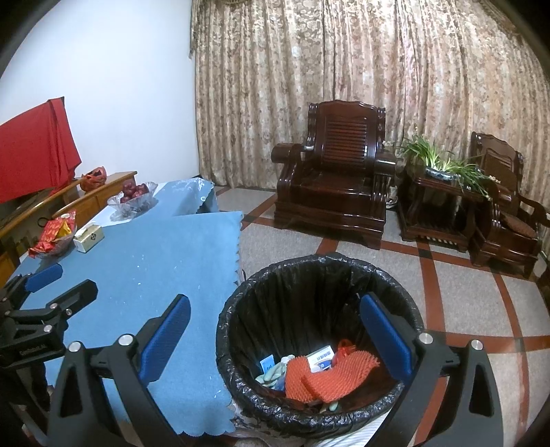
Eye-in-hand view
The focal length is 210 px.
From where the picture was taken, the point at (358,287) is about 0.40 m away.
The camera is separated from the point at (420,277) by 1.05 m.
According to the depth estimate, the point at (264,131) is 2.16 m from the camera.
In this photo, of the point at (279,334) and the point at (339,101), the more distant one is the point at (339,101).
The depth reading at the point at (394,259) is 1.22 m.
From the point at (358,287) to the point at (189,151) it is 2.70 m.
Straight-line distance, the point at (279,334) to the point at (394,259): 1.09 m.
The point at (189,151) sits 2.46 m from the camera.
